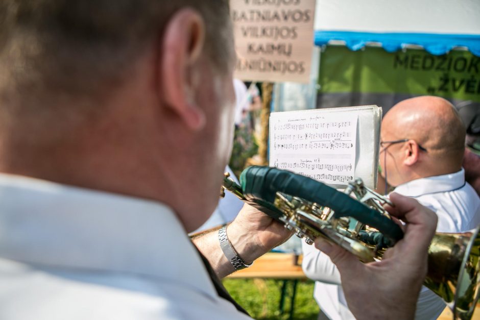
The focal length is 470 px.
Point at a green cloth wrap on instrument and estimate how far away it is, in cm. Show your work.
Position in the image: (312, 192)
Edges: (241, 173), (401, 228)
Apparent span = √((401 - 241)² + (228 - 173)²) = 169 px
Physical span ≈ 20.2 cm
Distance from the camera = focal length × physical span / apparent span = 470 × 20.2 / 169 = 56.2 cm
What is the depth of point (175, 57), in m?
0.44
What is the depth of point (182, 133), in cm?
46.8
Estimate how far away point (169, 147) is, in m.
0.47
